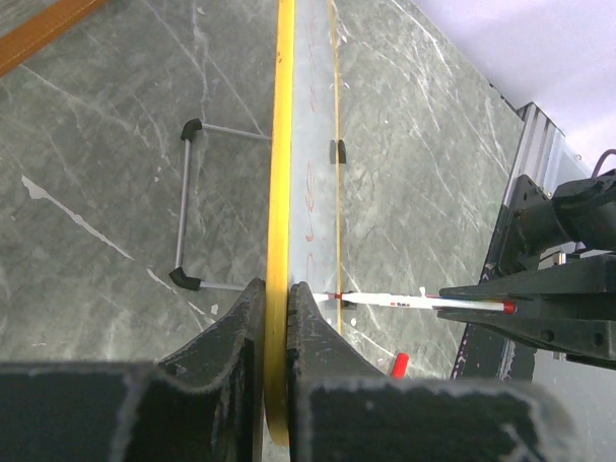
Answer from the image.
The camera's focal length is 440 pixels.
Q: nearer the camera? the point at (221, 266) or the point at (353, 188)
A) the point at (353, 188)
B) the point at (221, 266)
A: B
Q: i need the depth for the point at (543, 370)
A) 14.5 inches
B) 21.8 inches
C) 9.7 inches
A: B
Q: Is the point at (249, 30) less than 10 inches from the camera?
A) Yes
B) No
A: B
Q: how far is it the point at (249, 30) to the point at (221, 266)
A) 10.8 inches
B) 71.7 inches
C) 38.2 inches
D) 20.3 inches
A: A
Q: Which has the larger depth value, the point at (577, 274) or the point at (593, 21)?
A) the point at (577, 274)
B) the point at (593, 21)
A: B
